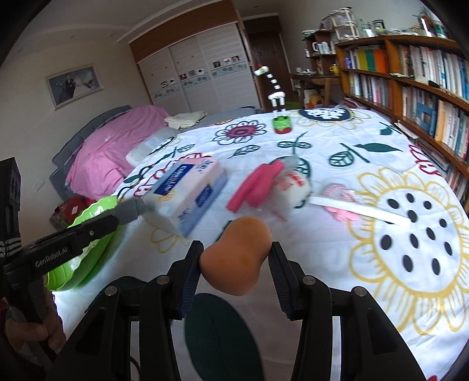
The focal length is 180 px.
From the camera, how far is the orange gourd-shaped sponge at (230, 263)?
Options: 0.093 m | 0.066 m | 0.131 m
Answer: 0.093 m
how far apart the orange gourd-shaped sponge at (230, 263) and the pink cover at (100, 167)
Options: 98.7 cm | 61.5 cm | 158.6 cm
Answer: 158.6 cm
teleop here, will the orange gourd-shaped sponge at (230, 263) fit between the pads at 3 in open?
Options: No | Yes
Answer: Yes
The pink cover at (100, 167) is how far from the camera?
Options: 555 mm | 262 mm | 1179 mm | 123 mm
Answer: 1179 mm
